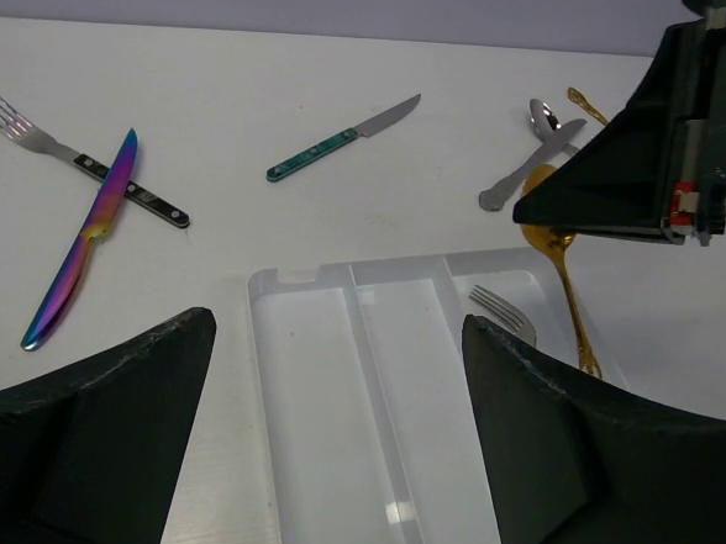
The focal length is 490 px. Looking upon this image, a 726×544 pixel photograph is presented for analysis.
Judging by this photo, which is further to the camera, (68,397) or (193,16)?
(193,16)

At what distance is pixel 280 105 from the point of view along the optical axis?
51.6cm

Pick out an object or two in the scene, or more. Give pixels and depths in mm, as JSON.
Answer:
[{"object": "white tray", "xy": [305, 387], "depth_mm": 342}]

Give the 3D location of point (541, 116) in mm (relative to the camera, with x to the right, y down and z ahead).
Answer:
(208, -182, 567)

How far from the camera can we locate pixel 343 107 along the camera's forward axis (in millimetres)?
534

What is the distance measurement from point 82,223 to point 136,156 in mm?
88

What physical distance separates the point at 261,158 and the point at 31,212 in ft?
0.65

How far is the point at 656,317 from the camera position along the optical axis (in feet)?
1.47

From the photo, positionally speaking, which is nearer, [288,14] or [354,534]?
[354,534]

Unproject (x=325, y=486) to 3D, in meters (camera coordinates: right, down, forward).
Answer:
(-0.024, 0.137, 0.307)

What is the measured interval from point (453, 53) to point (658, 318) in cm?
42.1

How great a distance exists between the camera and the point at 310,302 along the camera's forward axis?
0.38 metres

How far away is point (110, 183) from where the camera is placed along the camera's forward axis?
39.6cm

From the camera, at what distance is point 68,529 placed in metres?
0.08

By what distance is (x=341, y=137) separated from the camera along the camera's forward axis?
0.49 metres

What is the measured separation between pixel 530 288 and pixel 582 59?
46.1 cm

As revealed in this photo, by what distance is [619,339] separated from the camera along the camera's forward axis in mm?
424

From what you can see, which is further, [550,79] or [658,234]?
[550,79]
